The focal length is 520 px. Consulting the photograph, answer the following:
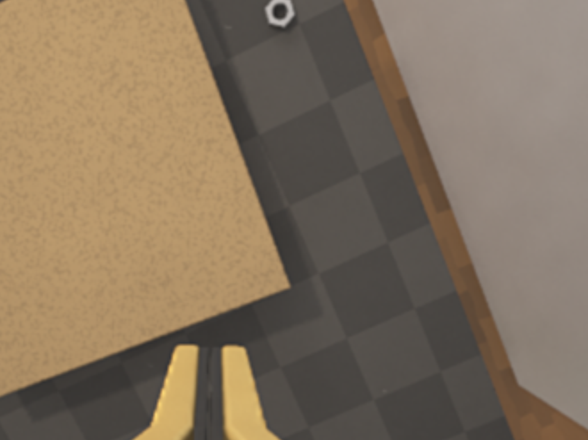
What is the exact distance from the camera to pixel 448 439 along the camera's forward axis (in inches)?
15.86

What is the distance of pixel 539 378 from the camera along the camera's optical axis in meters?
1.084

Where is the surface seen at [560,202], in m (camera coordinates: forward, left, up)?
(0.795, -0.359, 0.018)

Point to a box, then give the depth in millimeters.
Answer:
[57,173], 291 millimeters

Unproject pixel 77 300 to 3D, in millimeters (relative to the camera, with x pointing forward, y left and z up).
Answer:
(296, 132, -49)

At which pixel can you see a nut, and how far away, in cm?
[278,4], 35.9 cm

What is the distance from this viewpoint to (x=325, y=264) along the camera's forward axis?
14.93 inches

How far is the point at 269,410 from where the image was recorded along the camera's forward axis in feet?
1.246

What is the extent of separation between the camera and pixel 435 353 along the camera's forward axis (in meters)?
0.397

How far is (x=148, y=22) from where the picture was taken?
0.295m

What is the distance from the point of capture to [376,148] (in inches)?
14.95

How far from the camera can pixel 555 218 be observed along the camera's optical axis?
0.821 meters

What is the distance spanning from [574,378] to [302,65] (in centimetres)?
84.2
